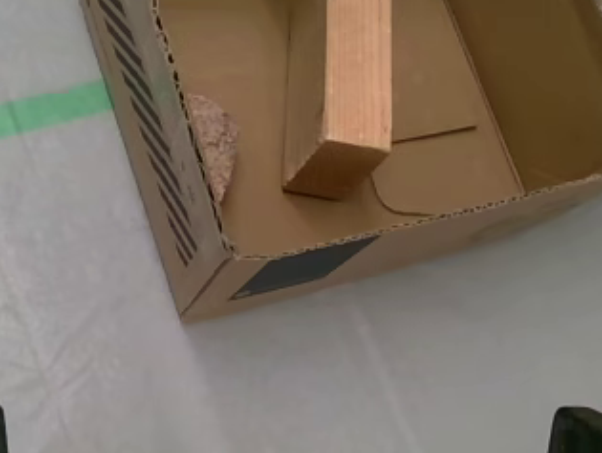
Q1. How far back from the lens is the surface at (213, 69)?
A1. 0.432 m

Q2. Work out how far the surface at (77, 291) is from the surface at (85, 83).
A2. 0.118 m

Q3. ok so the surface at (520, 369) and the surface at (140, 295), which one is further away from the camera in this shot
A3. the surface at (520, 369)

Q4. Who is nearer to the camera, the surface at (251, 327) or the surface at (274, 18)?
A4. the surface at (251, 327)

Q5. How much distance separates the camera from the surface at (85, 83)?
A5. 0.407 m

